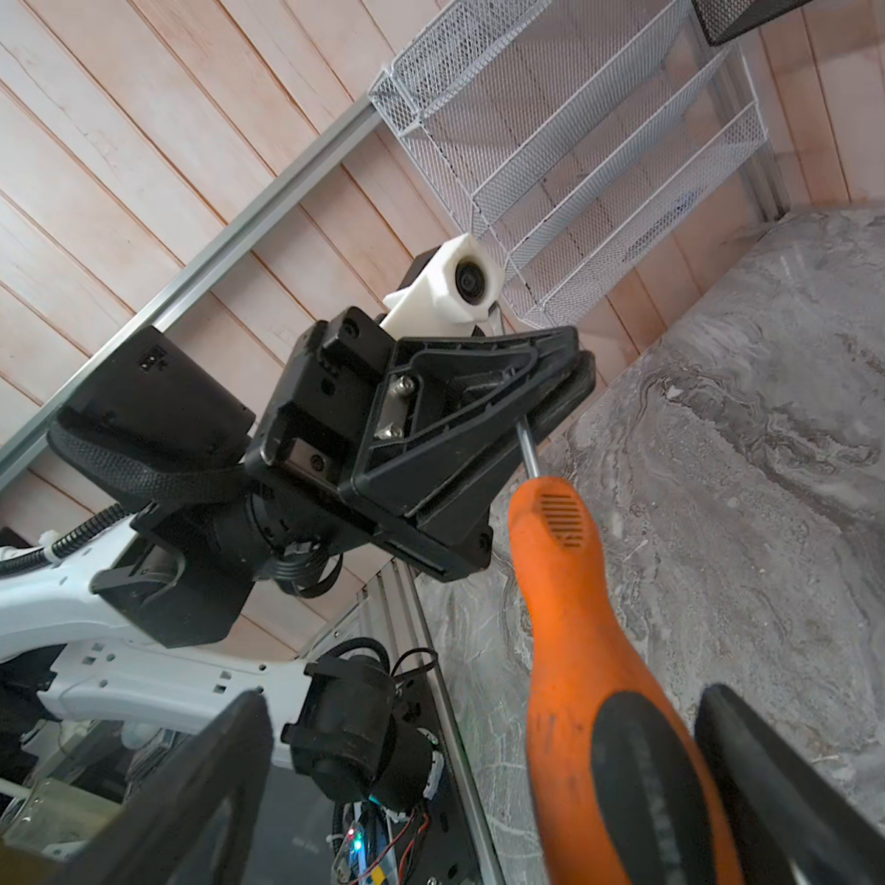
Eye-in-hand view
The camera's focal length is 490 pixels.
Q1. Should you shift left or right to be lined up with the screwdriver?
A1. The answer is right.

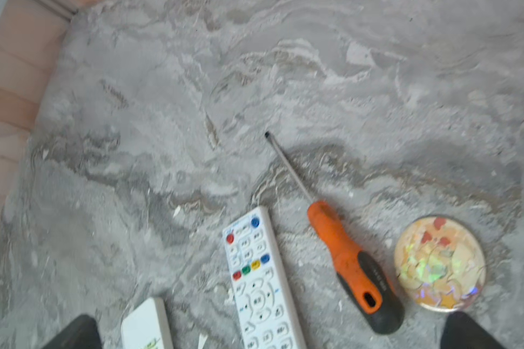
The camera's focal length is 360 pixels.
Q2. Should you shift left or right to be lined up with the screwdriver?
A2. The answer is right.

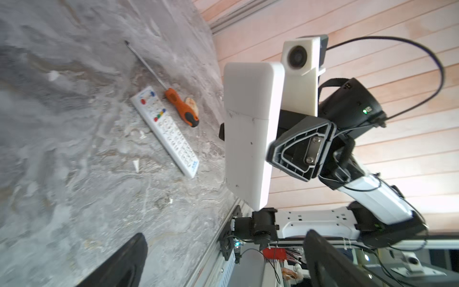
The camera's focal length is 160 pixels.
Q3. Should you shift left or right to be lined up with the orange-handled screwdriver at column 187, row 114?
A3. The answer is left.

